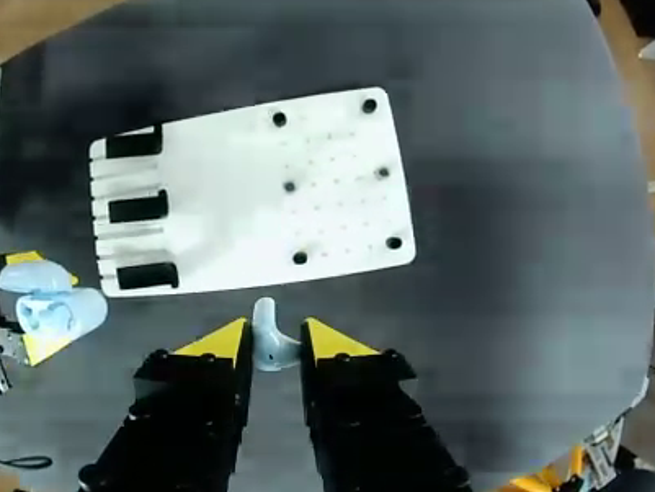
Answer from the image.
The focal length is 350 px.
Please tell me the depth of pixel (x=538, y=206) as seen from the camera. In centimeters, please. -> 30.8 cm
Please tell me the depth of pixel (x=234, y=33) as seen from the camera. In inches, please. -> 11.4 in
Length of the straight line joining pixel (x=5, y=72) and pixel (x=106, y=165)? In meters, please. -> 0.276 m
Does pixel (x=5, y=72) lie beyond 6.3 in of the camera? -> Yep
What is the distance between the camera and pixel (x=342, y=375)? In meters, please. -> 0.088 m
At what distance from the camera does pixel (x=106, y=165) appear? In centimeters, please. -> 28.3 cm
